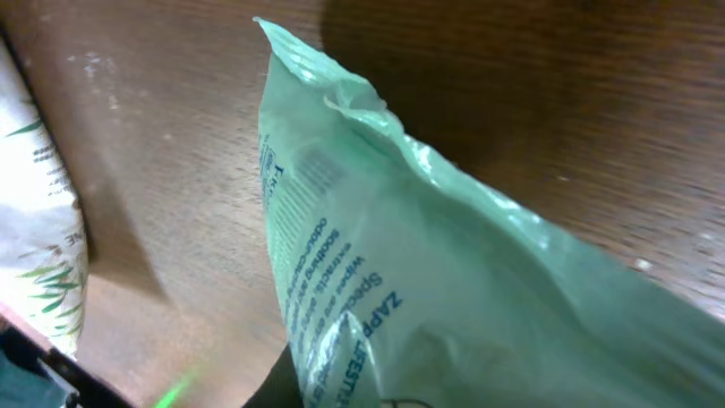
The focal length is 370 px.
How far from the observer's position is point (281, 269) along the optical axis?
74mm

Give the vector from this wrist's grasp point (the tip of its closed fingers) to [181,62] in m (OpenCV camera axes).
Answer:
(-0.051, -0.075, 0.010)

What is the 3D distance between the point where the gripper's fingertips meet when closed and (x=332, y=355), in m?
0.037

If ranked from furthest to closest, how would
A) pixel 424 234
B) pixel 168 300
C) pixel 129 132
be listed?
1. pixel 168 300
2. pixel 129 132
3. pixel 424 234

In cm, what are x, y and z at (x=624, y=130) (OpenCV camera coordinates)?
(4.4, -1.2, 6.1)

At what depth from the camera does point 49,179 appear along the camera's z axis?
175 millimetres

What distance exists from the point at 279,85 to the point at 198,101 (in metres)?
0.041

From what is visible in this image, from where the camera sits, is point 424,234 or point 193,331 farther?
point 193,331

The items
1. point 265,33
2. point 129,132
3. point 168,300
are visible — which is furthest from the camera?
point 168,300

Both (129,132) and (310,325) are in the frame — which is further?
(129,132)

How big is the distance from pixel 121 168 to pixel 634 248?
0.175 m

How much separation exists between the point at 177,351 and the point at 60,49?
0.603ft

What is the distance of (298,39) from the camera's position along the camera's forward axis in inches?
3.17

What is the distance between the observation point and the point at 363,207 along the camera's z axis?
2.54 inches

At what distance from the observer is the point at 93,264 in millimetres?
234

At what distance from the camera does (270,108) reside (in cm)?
8.1

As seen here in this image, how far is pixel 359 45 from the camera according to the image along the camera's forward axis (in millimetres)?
76

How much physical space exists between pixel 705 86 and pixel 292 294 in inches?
2.88

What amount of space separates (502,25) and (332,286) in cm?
5.3

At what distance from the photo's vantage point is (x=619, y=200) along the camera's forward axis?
6.6 centimetres

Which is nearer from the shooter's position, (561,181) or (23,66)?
(561,181)

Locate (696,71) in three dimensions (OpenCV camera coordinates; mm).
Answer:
(49, -19, 53)

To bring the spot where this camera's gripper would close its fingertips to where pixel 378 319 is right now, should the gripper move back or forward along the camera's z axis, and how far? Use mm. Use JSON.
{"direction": "back", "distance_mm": 37}

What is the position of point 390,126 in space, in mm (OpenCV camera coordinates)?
(6, -15, 71)

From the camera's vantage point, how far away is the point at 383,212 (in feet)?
0.209

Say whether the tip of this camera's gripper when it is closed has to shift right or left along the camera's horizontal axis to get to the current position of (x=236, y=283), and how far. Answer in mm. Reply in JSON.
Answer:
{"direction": "left", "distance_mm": 50}

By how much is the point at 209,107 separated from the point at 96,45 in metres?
0.051
